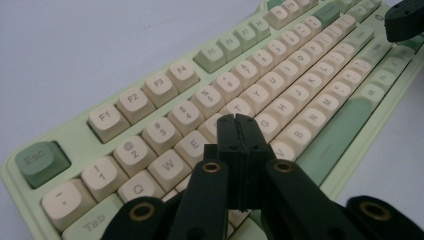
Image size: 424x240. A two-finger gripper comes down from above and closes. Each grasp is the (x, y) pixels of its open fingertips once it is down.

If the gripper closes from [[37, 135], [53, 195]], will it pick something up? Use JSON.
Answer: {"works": false, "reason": "blocked"}

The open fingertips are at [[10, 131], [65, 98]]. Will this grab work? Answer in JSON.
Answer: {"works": false, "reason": "misses"}

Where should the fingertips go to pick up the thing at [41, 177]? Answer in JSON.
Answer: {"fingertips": [[1, 189], [80, 141]]}

